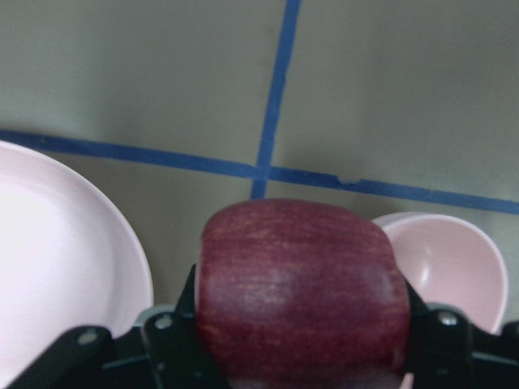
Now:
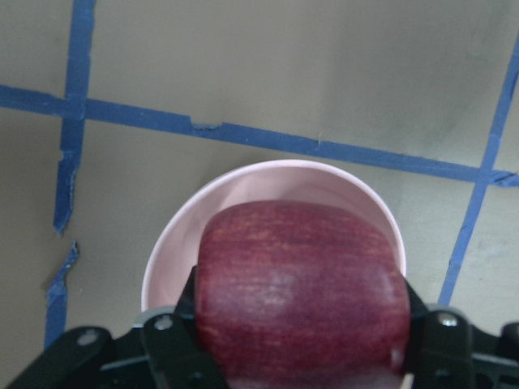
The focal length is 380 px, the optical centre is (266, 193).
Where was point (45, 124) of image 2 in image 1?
[241, 184]
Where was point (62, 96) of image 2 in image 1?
[255, 165]
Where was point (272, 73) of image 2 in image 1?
[397, 142]
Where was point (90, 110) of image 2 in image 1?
[271, 174]
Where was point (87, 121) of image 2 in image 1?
[269, 181]
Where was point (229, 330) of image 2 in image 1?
moved
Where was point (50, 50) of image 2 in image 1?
[249, 135]
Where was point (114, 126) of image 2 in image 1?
[286, 184]
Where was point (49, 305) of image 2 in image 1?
hidden
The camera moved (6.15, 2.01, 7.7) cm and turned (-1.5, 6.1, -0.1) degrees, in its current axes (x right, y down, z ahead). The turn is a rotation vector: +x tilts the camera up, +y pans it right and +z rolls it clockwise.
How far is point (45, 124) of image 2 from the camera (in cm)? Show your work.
Match in image 1: (241, 184)
Lens distortion: small
Without the rotation = (241, 184) rotated by (1.5, -6.1, 0.1) degrees = (200, 174)
Shift in x = 200 - 45 = 155 px
Pixels from centre = 200 - 266 = -66 px
Depth = (focal length * move right - pixels from centre * move ahead) / shift = (380 * 6.15 - (-66) * 7.7) / 155 = (2337 - (-508.2)) / 155 = 2845.2 / 155 = 18.4 cm
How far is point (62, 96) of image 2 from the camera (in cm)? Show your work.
Match in image 1: (255, 165)
Lens distortion: small
Without the rotation = (255, 165) rotated by (1.5, -6.1, 0.1) degrees = (214, 155)
Shift in x = 214 - 62 = 152 px
Pixels from centre = 214 - 266 = -52 px
Depth = (focal length * move right - pixels from centre * move ahead) / shift = (380 * 6.15 - (-52) * 7.7) / 152 = (2337 - (-400.4)) / 152 = 2737.4 / 152 = 18.0 cm
